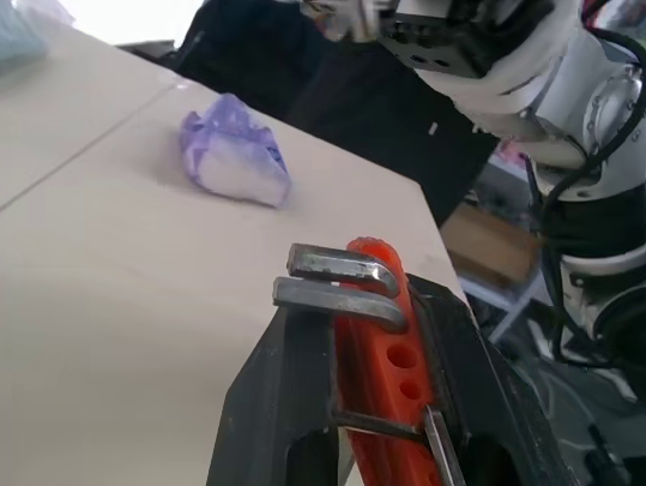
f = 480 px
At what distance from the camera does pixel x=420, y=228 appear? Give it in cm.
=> Maybe 58 centimetres.
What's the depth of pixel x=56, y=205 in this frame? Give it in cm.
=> Approximately 32 centimetres.
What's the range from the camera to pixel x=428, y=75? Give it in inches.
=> Roughly 7 inches from the viewpoint.
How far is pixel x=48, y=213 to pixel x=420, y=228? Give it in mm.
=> Approximately 409 millimetres.
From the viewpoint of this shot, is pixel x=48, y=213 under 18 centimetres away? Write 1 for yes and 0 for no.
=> 0
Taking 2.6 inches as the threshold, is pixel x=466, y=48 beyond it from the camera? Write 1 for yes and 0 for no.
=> 1
